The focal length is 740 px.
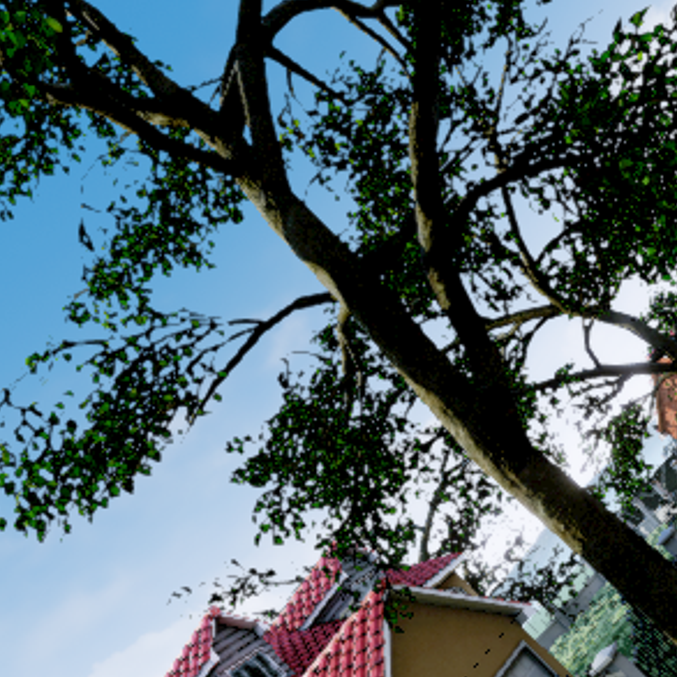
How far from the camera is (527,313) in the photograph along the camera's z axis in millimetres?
19463

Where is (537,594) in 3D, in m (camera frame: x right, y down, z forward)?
(11.88, 15.36, 41.40)

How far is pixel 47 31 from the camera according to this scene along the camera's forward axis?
19.4ft

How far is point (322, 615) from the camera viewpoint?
24.5 m

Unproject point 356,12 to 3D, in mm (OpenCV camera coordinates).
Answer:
(448, -5347, 13184)

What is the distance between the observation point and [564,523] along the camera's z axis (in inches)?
239

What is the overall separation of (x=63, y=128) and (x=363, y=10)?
17.1 ft

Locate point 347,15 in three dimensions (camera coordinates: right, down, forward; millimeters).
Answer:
(290, -5213, 12973)

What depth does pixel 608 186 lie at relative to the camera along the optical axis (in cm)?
798

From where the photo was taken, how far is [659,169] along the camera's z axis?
805cm

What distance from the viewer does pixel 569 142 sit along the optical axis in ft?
26.1

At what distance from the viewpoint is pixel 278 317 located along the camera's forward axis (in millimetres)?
9512

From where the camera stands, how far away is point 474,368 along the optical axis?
654 cm
